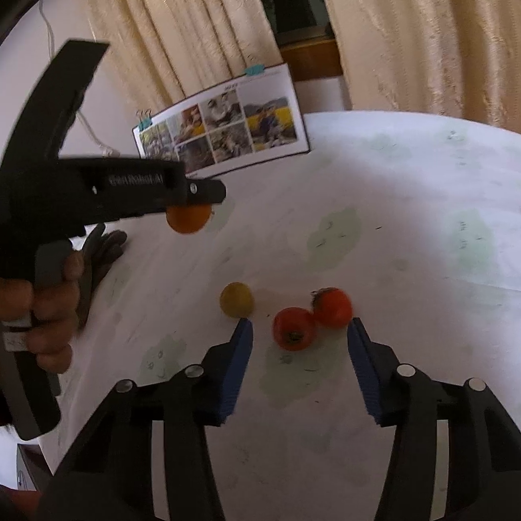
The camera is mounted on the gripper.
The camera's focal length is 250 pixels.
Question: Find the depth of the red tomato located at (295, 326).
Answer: 142 mm

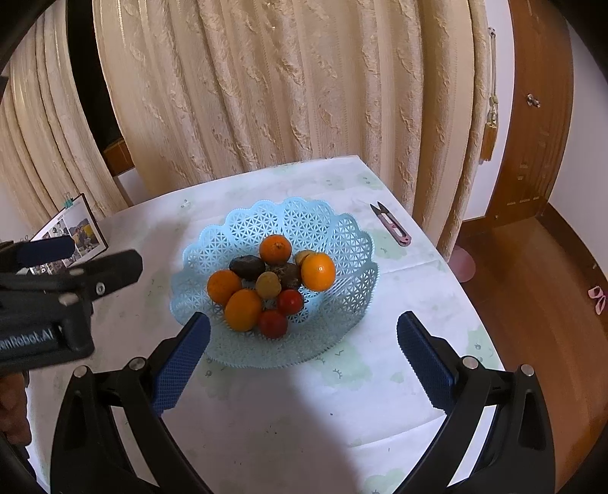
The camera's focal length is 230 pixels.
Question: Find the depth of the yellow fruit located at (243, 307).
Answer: 216 mm

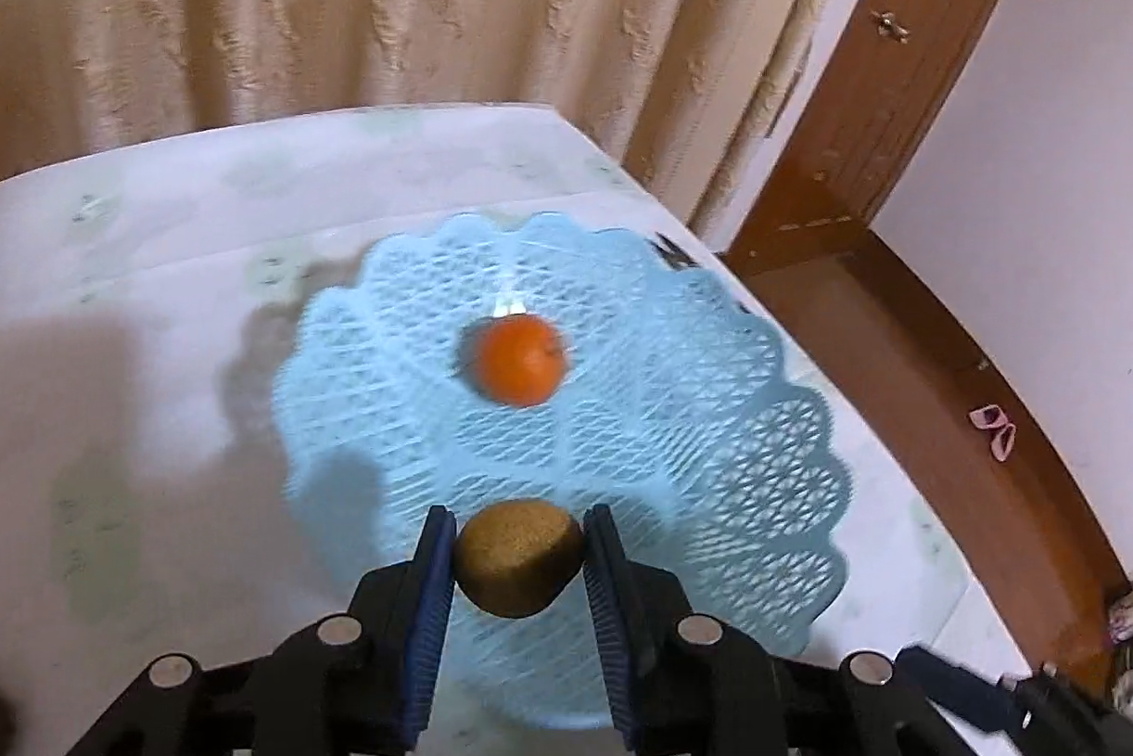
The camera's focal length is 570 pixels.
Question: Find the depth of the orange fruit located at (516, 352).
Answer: 229 mm

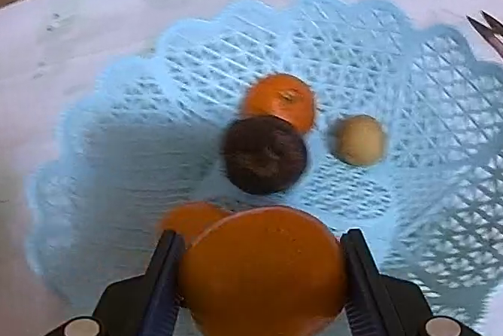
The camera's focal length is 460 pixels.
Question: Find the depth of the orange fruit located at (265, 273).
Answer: 97 mm

